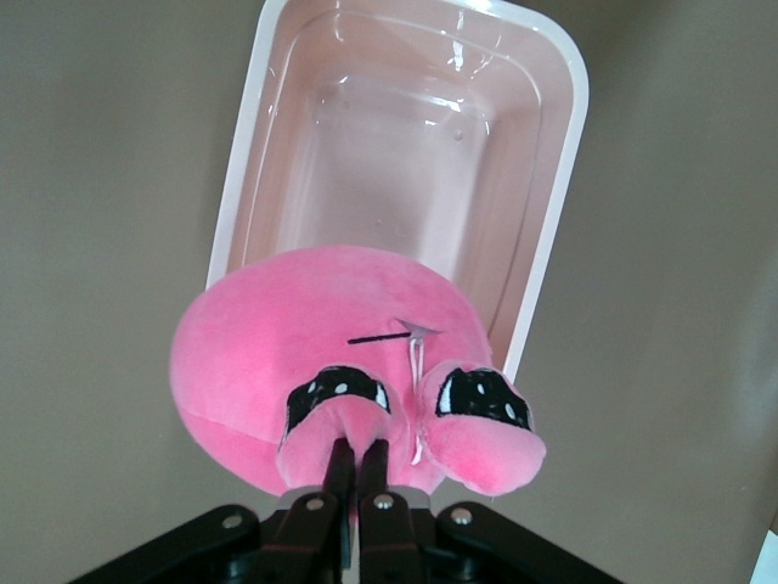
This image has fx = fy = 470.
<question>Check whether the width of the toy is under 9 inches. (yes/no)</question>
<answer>yes</answer>
